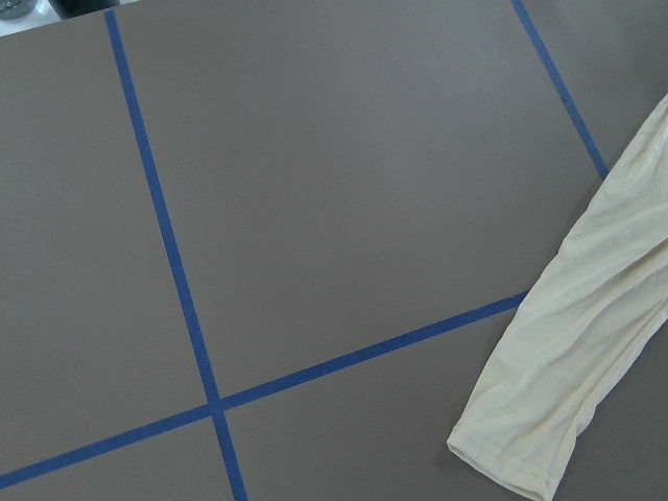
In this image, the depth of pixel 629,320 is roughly 41.9 cm.
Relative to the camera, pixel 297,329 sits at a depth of 40.9 cm.
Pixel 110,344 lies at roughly 39.9 cm from the camera.
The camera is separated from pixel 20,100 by 45.0 cm.
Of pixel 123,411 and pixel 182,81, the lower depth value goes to pixel 123,411.
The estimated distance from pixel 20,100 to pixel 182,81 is 14.9 cm.
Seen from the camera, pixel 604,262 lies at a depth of 42.8 cm.
